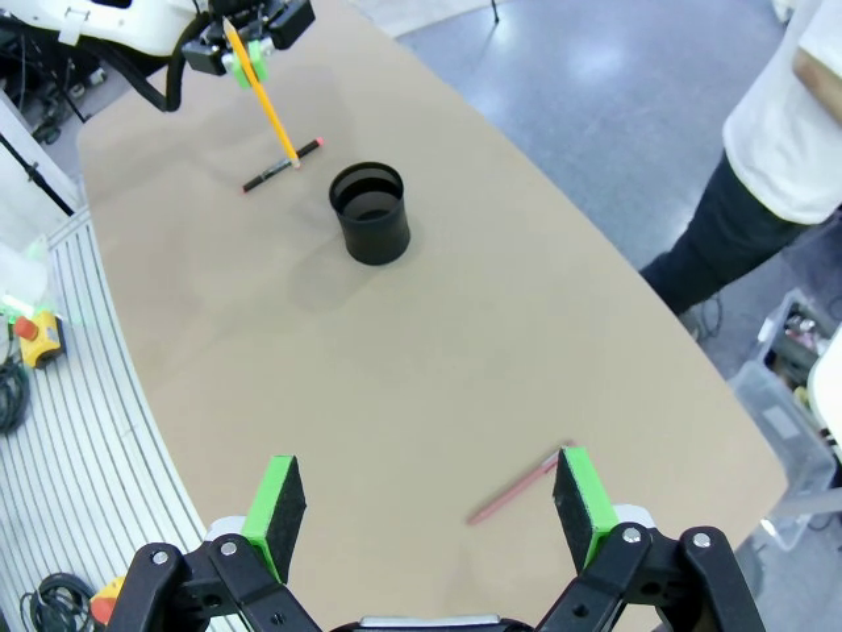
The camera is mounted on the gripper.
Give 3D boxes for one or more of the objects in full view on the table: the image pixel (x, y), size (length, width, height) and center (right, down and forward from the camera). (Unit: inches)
- black cup: [366, 198]; [3.5, 3.2, 3.6]; [-2.2, -4.5, 21.8] in

